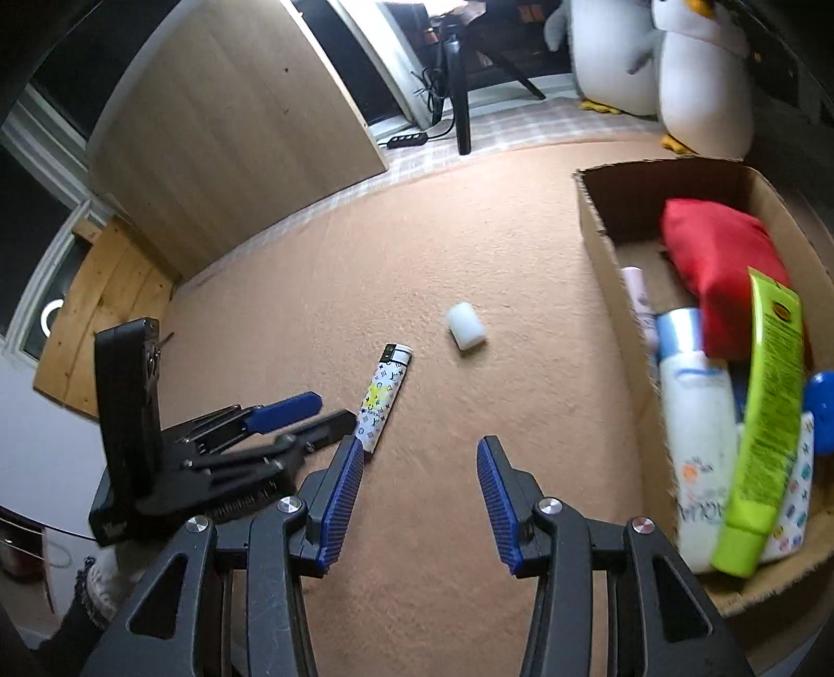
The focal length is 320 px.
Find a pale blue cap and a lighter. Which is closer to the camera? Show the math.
Pale blue cap: at (679, 333), depth ≈ 13.7 cm
Lighter: at (383, 396), depth ≈ 23.0 cm
Depths: 13.7 < 23.0
Answer: pale blue cap
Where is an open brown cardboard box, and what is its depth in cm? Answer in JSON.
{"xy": [615, 271], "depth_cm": 13.8}
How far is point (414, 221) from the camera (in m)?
0.315
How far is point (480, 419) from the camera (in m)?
0.204
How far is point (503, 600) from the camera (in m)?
0.148
